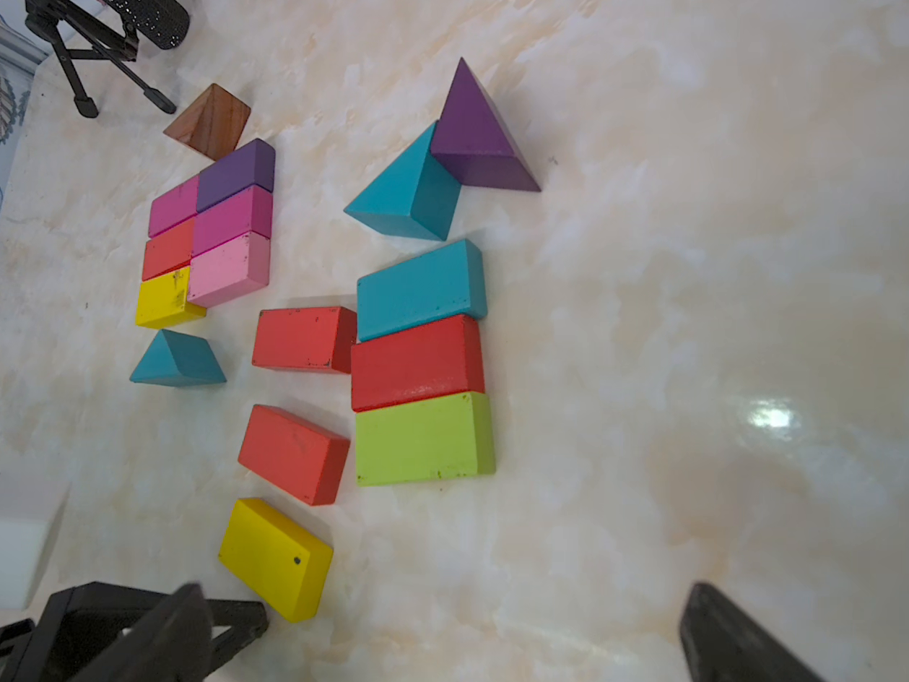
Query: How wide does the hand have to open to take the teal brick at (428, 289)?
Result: About 2.9 cm.
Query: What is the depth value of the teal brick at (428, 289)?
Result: About 21.0 cm.
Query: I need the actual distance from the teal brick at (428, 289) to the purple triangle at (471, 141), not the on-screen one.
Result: About 5.9 cm.
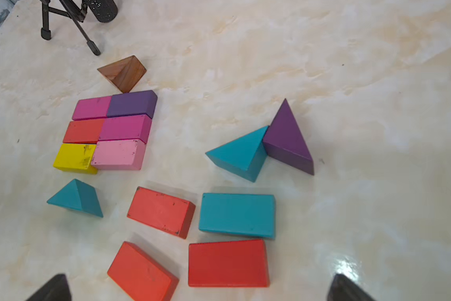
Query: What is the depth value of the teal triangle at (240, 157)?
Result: About 21.6 cm.
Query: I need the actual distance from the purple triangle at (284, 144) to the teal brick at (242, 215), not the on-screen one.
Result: About 6.1 cm.
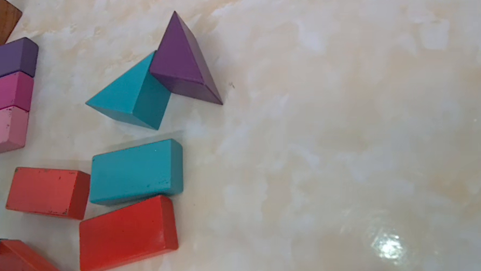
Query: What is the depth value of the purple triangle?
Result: About 21.5 cm.
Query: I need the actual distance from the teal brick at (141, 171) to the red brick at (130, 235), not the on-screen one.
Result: About 3.6 cm.
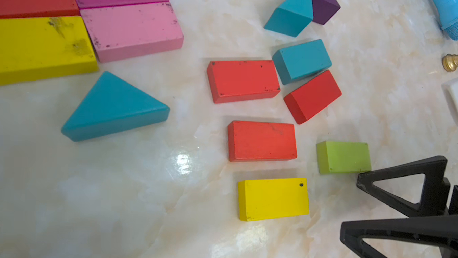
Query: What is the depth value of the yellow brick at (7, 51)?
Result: About 12.7 cm.
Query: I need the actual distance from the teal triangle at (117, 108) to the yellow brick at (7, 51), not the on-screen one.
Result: About 6.5 cm.
